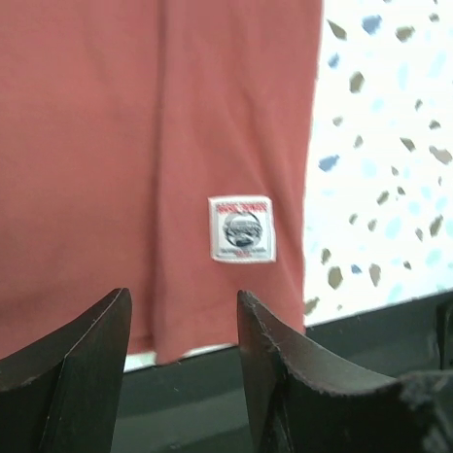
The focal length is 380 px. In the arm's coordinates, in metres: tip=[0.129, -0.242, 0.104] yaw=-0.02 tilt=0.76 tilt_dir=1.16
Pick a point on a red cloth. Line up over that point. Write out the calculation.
Red cloth: at (84, 123)
Going straight down, the gripper lands at: (136, 254)
Offset right in the picture ≈ -0.030 m
Offset up in the picture ≈ 0.075 m
Picture right, in the arm's axes = (cos(yaw), sin(yaw)) = (cos(-0.02), sin(-0.02)) = (1.000, -0.020)
Picture up, in the arm's axes = (-sin(yaw), cos(yaw)) = (0.020, 1.000)
Move = offset right × picture right + offset up × picture up = -0.030 × (1.000, -0.020) + 0.075 × (0.020, 1.000) = (-0.028, 0.076) m
New position = tip + move = (0.129, -0.242) + (-0.028, 0.076) = (0.101, -0.166) m
Length of the move = √((-0.028)² + 0.076²) = 0.081 m
Lined up before moving (within 0.02 m)? 0.081 ≥ 0.02, so no
